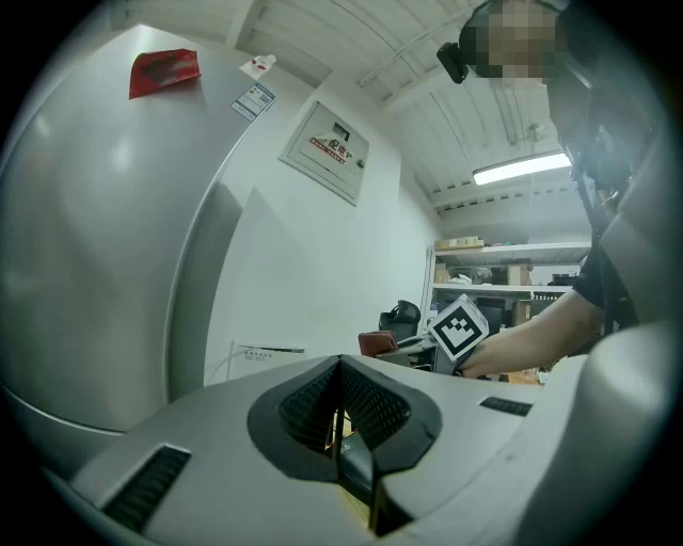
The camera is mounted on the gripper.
estimated depth of the surface at <297, 163> - 653 mm
the surface at <359, 154> observed depth - 895 mm
the surface at <200, 347> distance from viewpoint - 444 mm
